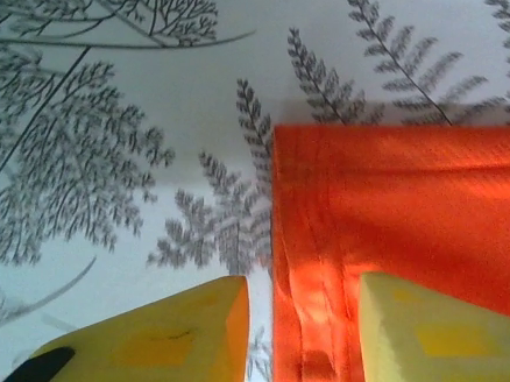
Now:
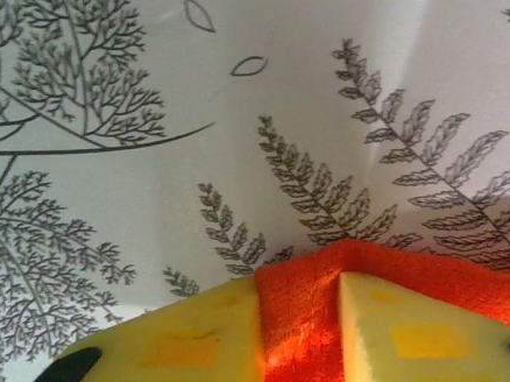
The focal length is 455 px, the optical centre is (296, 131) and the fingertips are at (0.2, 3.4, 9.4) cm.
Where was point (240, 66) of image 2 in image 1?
out of view
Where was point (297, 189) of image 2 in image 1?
[312, 88]
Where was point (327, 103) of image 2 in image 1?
[340, 22]
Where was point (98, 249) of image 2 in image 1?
[146, 134]
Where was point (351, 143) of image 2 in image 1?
[354, 55]
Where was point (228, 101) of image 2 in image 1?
[268, 15]
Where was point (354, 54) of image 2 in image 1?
out of view
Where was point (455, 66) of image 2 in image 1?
[429, 3]
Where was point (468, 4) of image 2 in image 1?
out of view
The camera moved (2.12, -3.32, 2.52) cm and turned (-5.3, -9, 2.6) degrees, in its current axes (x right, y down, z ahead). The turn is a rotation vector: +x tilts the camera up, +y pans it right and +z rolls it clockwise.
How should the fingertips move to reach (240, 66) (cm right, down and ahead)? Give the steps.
Match in image 1: out of view, so can't triangulate
Depth ≈ 8.1 cm
Right of the camera = (x - centre x) * depth / focal length = (240 - 296) * 8.1 / 455 = -1.0 cm
Down from the camera = (y - centre y) * depth / focal length = (66 - 131) * 8.1 / 455 = -1.2 cm
From the fingertips = (right, down, depth) - fingertips = (-1.0, -1.2, 8.1) - (0.2, 3.4, 9.4) = (-1.2, -4.6, -1.3) cm
Between the fingers? no
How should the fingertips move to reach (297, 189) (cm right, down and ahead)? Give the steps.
Match in image 1: (312, 88)
Lens distortion: small
Without the rotation = (312, 88) rotated by (5.3, 9, -2.6) degrees = (382, 41)
Disparity in y = 41 - 189 = -148 px
Pixels from centre = 41 - 131 = -90 px
Depth = (focal length * move down - pixels from centre * move ahead) / disparity = (455 * (-3.32) - (-90) * 2.52) / (-148) = (-1510.6 - (-226.8)) / (-148) = -1283.8 / (-148) = 8.7 cm
Right of the camera = (x - centre x) * depth / focal length = (297 - 296) * 8.7 / 455 = 0.0 cm
Down from the camera = (y - centre y) * depth / focal length = (189 - 131) * 8.7 / 455 = 1.1 cm
From the fingertips = (right, down, depth) - fingertips = (0.0, 1.1, 8.7) - (0.2, 3.4, 9.4) = (-0.2, -2.3, -0.7) cm
Between the fingers? no
